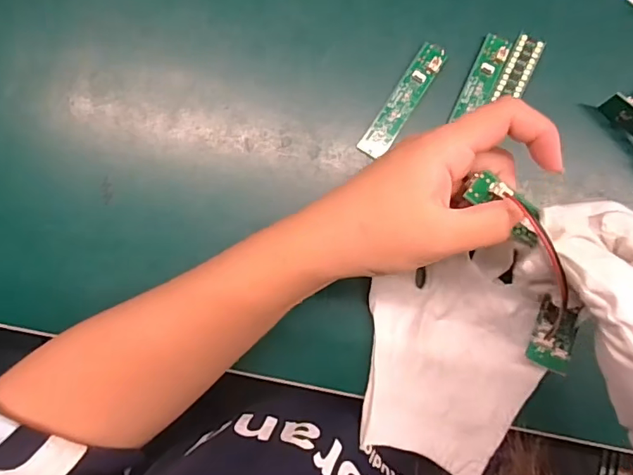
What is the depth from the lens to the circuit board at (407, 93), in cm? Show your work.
Opposite edges: (438, 45), (367, 155)
Physical span across the line of sight ≈ 8.3 cm
Span in pixels = sqrt((438 - 367)^2 + (155 - 45)^2) = 131 px
Focal length ≈ 480 px
Depth = focal length * physical span / span in pixels = 480 * 8.3 / 131 = 30.4 cm
